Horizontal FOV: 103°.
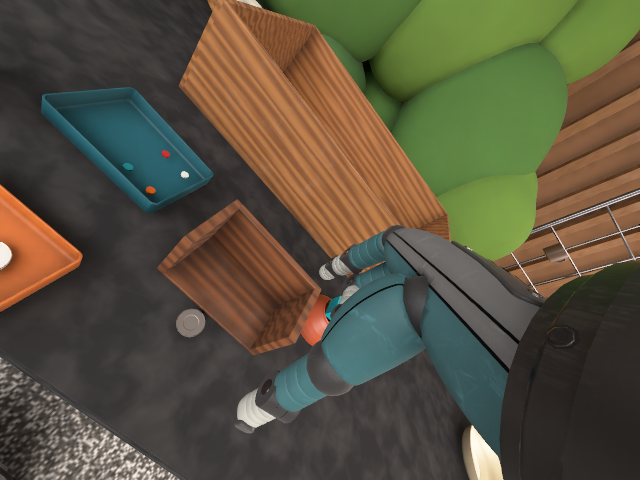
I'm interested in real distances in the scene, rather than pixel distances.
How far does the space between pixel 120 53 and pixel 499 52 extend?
1391 millimetres

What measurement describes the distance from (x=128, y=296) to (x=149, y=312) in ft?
0.118

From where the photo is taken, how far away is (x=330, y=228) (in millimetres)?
679

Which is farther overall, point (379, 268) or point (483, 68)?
point (483, 68)

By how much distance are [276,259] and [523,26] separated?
4.609 ft

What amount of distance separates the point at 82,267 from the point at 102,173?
0.530 ft

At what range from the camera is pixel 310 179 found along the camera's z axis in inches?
24.45

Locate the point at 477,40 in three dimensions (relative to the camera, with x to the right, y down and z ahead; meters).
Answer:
(0.653, -0.827, 1.060)

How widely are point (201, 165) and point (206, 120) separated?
0.582 ft

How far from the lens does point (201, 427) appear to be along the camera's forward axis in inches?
14.16

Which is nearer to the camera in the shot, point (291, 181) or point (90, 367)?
point (90, 367)

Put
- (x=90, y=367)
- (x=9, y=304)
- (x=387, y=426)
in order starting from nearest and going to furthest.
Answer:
(x=9, y=304)
(x=90, y=367)
(x=387, y=426)

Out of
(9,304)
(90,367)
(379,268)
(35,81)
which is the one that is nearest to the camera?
(379,268)

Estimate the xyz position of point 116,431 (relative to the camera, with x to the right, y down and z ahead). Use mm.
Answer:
(-243, 229, 306)

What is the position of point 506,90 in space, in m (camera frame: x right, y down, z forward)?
(0.819, -0.656, 1.123)

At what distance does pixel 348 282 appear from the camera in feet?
0.496

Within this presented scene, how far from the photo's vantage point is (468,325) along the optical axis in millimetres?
56

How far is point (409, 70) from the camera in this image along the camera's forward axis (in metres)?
1.207

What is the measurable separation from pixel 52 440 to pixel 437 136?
1.767 metres

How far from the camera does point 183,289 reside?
0.416 m

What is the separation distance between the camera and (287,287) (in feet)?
1.603

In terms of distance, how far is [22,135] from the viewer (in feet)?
1.180

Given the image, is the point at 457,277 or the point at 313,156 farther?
the point at 313,156
